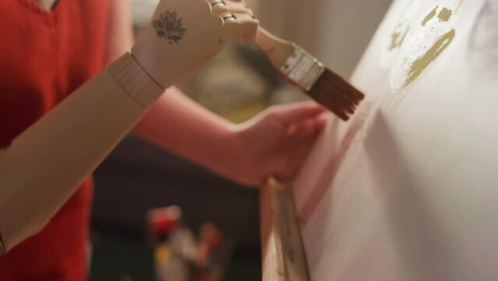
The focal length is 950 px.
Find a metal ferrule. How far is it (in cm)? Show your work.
Location: (302, 69)
Edge pixels: (288, 58), (317, 79)
Span in the image = √((317 − 288)² + (79 − 58)²) = 36 px
Actual span ≈ 3.7 cm
Distance = focal length × actual span / span in the image = 950 × 3.7 / 36 = 97.6 cm
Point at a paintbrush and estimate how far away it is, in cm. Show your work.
Location: (309, 75)
Edge pixels: (256, 34), (354, 108)
Span in the image = √((354 − 256)² + (108 − 34)²) = 123 px
Actual span ≈ 12.9 cm
Distance = focal length × actual span / span in the image = 950 × 12.9 / 123 = 99.6 cm
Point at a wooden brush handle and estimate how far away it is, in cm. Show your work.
Location: (274, 47)
Edge pixels: (257, 32), (287, 58)
Span in the image = √((287 − 257)² + (58 − 32)²) = 40 px
Actual span ≈ 4.1 cm
Distance = focal length × actual span / span in the image = 950 × 4.1 / 40 = 97.4 cm
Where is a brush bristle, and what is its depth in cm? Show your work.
Location: (336, 94)
Edge pixels: (316, 81), (355, 108)
Span in the image = √((355 − 316)² + (108 − 81)²) = 47 px
Actual span ≈ 4.9 cm
Distance = focal length × actual span / span in the image = 950 × 4.9 / 47 = 99.0 cm
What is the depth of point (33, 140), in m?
0.88
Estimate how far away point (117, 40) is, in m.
1.20
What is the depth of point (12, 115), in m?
1.00
